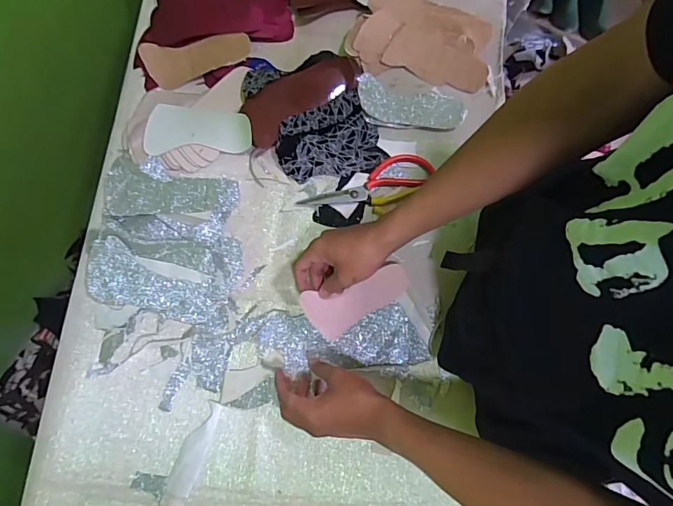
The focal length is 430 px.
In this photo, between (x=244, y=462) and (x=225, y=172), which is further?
(x=225, y=172)

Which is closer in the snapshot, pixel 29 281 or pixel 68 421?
pixel 68 421

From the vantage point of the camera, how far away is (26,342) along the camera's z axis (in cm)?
128.2

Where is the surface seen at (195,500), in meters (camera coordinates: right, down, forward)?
(-0.185, 0.323, 0.557)

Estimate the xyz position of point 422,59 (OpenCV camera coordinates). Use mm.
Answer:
(141, -315, 696)

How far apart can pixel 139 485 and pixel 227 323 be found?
23.2 cm

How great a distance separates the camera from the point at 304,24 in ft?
2.313

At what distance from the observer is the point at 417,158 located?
2.184 feet

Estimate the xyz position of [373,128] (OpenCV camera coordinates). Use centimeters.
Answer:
(5.8, -19.6, 67.0)

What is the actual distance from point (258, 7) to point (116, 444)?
0.687 m

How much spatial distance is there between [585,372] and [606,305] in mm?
52

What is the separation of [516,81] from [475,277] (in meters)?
1.359

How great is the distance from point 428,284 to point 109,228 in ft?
1.545

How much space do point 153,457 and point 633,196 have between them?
60.7cm

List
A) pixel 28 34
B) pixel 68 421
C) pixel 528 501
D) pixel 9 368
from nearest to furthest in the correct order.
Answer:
1. pixel 528 501
2. pixel 68 421
3. pixel 28 34
4. pixel 9 368

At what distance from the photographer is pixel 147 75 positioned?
0.670 meters

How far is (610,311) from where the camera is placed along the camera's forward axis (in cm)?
27.6

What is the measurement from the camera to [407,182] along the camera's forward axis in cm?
65.6

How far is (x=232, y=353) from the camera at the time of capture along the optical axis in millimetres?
594

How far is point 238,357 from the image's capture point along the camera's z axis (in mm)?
593

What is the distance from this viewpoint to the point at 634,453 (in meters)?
0.244

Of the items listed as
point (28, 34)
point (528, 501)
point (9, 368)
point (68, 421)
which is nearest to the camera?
point (528, 501)

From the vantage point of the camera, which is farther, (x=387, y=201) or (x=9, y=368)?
(x=9, y=368)
